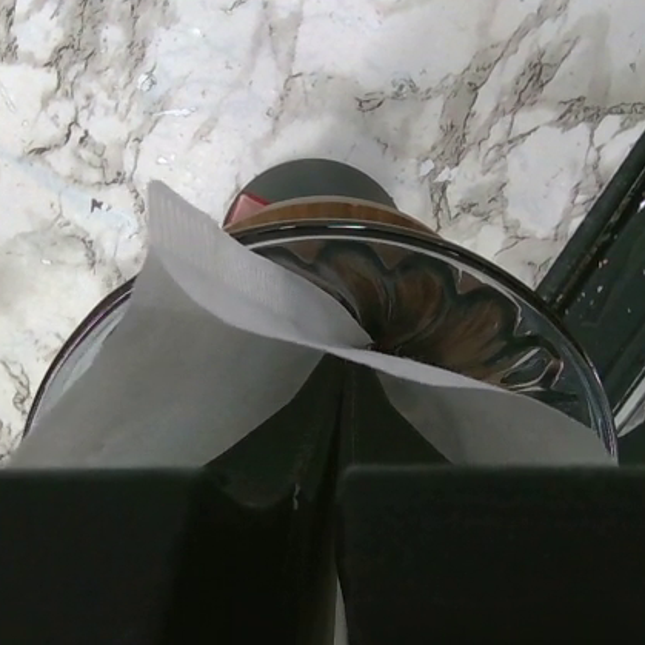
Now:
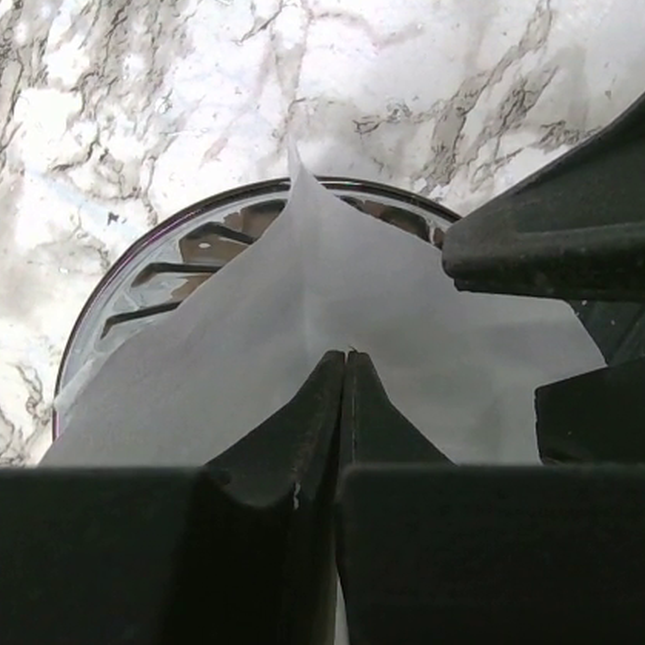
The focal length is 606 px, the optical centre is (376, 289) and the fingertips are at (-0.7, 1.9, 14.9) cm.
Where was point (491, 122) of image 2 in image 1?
[505, 98]
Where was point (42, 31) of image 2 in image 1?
out of view
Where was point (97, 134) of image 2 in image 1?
[76, 114]
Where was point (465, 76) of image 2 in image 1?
[478, 47]
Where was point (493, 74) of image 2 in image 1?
[508, 45]
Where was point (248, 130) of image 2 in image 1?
[241, 108]
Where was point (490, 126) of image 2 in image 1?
[503, 103]
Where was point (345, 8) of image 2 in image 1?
out of view
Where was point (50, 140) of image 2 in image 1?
[23, 121]
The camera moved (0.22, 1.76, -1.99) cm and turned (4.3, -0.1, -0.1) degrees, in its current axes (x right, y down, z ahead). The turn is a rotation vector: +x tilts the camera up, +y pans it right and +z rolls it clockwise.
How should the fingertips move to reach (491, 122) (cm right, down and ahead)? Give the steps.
In image 1: (505, 98)
Lens distortion: small
With the camera's turn undone = (505, 98) rotated by (-4.3, 0.1, 0.1) degrees = (504, 147)
Disparity in y = 147 − 122 = 25 px
Pixels from centre = 147 − 289 = -142 px
Depth = (focal length × move down − pixels from centre × move ahead) ÷ disparity = (606 × 1.76 − (-142) × (-1.99)) ÷ 25 = (1066.56 − 282.58) ÷ 25 = 783.98 ÷ 25 = 31.4 cm
Right of the camera = (x − centre x) × depth ÷ focal length = (491 − 376) × 31.4 ÷ 606 = 6.0 cm
Down from the camera = (y − centre y) × depth ÷ focal length = (122 − 289) × 31.4 ÷ 606 = -8.7 cm
From the fingertips = (right, down, depth) − fingertips = (6.0, -8.7, 31.4) − (-0.7, 1.9, 14.9) = (6.7, -10.6, 16.5) cm
Would the fingertips close on that exact spot? no
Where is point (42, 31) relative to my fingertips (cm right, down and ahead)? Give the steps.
In image 1: out of view, so can't triangulate
Estimated depth ≈ 28.5 cm
Right of the camera ≈ -15.9 cm
Down from the camera ≈ -12.3 cm
From the fingertips = (right, down, depth) − fingertips = (-15.9, -12.3, 28.5) − (-0.7, 1.9, 14.9) = (-15.2, -14.2, 13.6) cm
Would the fingertips close on that exact spot? no
